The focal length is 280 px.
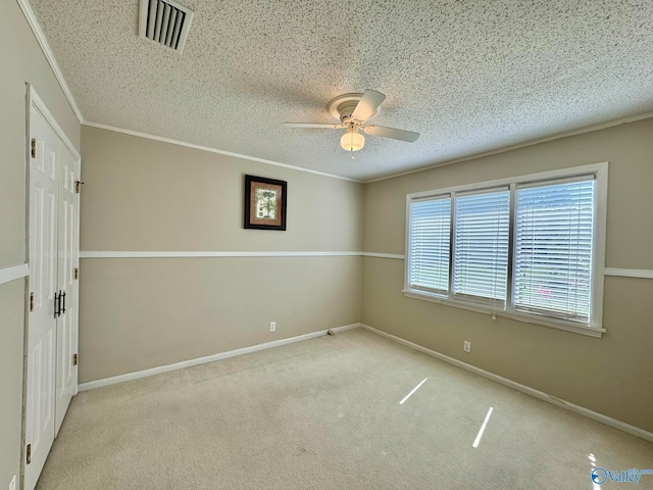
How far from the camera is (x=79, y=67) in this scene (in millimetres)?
1746

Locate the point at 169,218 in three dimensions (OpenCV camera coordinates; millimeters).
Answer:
(-1686, -280, 2994)

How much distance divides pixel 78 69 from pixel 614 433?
15.3ft

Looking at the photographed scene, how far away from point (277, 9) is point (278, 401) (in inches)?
109

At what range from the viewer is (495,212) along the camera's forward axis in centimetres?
305

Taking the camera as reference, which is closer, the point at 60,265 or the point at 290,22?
the point at 290,22

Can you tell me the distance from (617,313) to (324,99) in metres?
2.90

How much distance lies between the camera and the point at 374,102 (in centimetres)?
165

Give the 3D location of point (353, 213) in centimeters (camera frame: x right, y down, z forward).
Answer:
(45, -52, 463)

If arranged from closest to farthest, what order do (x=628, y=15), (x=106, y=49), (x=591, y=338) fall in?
1. (x=628, y=15)
2. (x=106, y=49)
3. (x=591, y=338)

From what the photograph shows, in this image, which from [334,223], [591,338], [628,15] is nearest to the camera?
[628,15]

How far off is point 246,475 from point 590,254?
316cm

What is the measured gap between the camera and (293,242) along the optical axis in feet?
13.0

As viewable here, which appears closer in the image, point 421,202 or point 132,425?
point 132,425

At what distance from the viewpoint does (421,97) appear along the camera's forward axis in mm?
1996

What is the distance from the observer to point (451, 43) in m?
1.45

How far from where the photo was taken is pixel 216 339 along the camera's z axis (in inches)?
131

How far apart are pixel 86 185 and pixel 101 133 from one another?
0.52 meters

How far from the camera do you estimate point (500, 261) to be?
301 centimetres

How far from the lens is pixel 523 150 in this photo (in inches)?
111

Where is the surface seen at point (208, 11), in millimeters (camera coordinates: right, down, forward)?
(-547, -1082, 1290)

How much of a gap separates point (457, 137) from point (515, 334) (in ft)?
6.85

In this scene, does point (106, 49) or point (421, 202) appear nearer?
point (106, 49)
